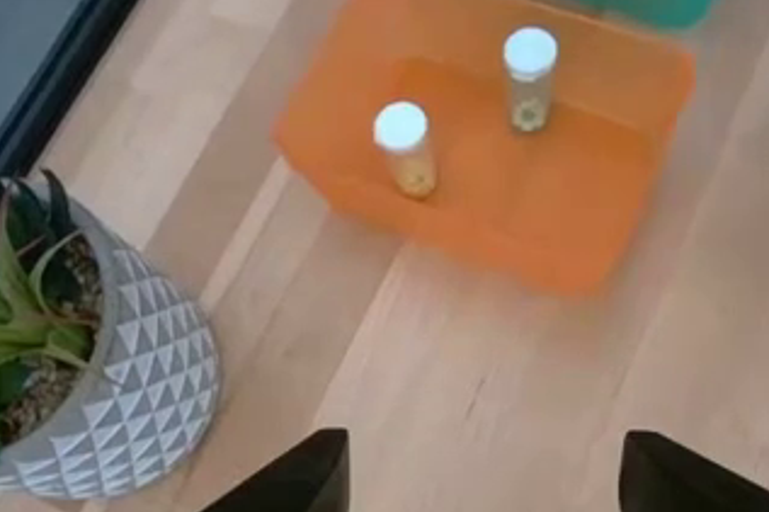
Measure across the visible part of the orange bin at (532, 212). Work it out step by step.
Real size ≈ 19.8 cm
Edge pixels: (316, 56), (654, 184)
Apparent size = √((654 - 316)² + (184 - 56)²) = 361 px
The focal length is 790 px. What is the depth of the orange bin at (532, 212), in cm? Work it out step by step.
Depth = focal length × real size / apparent size = 790 × 19.8 / 361 = 43.3 cm
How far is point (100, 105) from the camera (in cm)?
50.0
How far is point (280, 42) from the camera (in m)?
0.496
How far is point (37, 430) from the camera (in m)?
0.307
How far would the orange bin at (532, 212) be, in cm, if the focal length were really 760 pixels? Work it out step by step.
Depth = focal length × real size / apparent size = 760 × 19.8 / 361 = 41.7 cm
